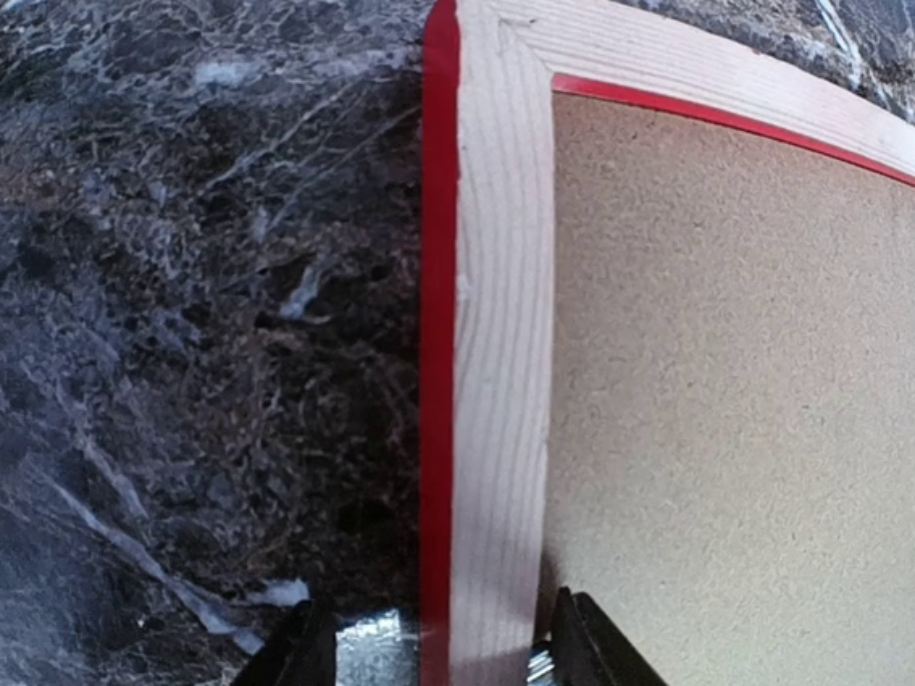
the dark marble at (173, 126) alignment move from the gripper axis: left 45 mm, up 85 mm
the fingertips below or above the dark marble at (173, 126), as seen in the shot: below
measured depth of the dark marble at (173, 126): 80 mm
